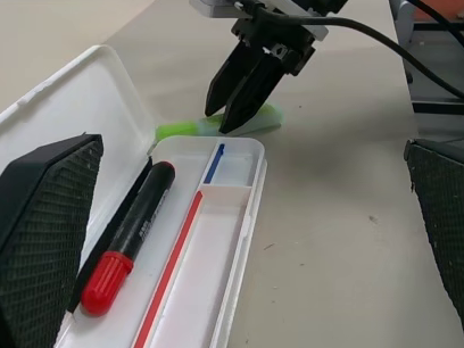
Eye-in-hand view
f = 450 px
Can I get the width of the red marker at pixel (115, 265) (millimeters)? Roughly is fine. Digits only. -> 15
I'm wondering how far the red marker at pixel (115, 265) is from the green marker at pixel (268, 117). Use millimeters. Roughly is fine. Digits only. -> 173
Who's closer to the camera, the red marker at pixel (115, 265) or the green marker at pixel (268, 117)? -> red marker
